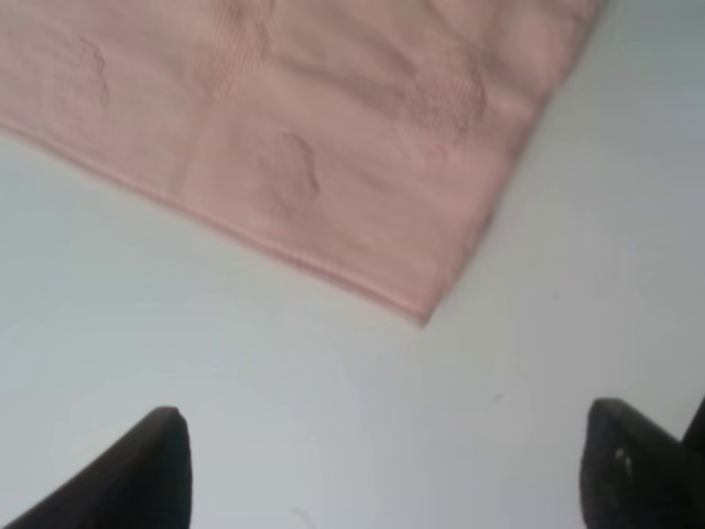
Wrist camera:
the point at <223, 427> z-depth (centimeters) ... 28.6
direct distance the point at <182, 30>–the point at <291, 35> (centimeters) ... 4.1
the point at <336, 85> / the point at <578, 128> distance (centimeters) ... 9.2
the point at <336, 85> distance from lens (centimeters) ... 25.3
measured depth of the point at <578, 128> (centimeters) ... 25.3
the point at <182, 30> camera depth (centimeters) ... 25.4
